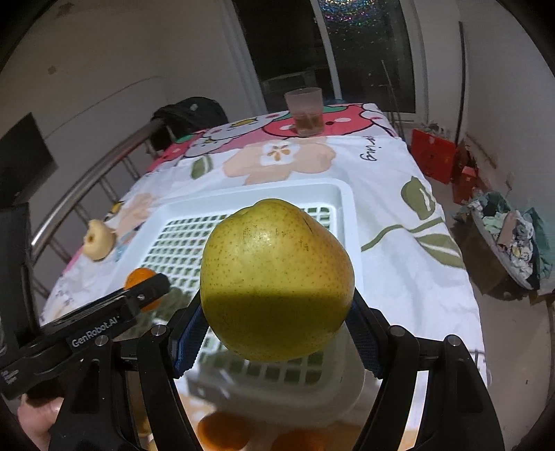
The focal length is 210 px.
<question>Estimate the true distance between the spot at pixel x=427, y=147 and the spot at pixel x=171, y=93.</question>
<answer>244 cm</answer>
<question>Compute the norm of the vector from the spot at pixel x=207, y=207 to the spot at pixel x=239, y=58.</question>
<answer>190 cm</answer>
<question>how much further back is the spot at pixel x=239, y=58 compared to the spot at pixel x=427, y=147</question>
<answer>26 cm</answer>
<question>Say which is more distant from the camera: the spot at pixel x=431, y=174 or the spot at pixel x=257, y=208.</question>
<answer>the spot at pixel x=431, y=174</answer>
